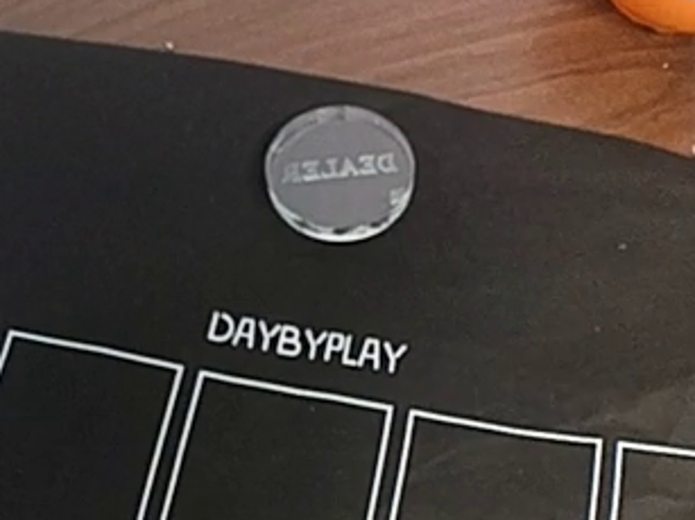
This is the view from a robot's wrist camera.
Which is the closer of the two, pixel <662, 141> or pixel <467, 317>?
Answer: Pixel <467, 317>.
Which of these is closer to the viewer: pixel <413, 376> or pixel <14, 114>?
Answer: Pixel <413, 376>.
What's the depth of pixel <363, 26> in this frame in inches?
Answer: 14.2 inches.
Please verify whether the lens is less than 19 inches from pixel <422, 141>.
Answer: Yes.
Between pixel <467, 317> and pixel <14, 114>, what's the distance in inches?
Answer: 8.5 inches.
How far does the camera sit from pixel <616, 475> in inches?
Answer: 10.0 inches.
